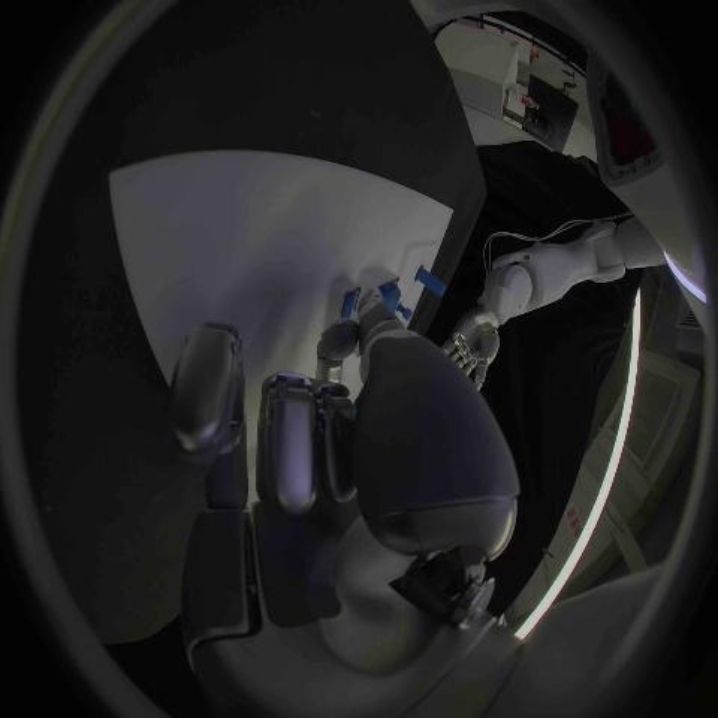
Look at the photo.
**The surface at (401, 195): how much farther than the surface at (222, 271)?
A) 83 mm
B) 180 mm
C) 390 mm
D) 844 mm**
A) 83 mm

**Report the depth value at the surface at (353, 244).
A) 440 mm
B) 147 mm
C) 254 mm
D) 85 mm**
B) 147 mm

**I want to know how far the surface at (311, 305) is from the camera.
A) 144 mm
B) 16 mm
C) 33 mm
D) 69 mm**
A) 144 mm

